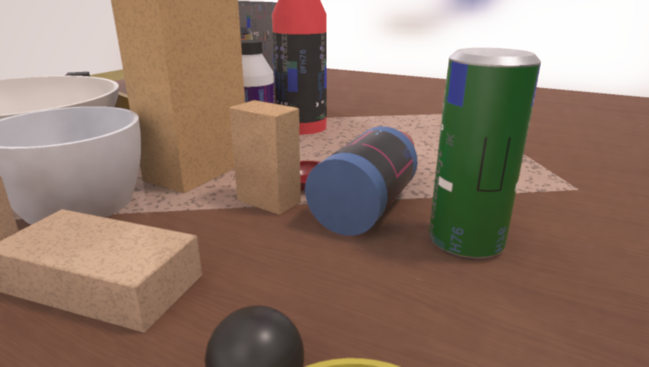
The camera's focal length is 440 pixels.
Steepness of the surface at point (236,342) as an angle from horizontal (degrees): 35 deg
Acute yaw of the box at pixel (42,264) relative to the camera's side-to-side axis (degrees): 19 deg
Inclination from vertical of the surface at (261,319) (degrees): 81 deg
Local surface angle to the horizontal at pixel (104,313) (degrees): 90 deg
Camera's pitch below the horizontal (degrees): 24 deg
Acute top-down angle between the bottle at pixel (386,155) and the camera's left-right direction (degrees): 63 deg
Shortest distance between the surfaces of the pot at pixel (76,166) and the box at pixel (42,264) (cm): 2 centimetres
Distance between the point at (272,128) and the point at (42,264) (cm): 17 centimetres
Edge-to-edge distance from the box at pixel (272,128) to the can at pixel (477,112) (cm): 11 centimetres
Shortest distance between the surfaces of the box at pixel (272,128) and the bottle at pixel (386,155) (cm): 2 centimetres
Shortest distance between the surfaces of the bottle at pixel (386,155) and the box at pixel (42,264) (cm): 9 centimetres
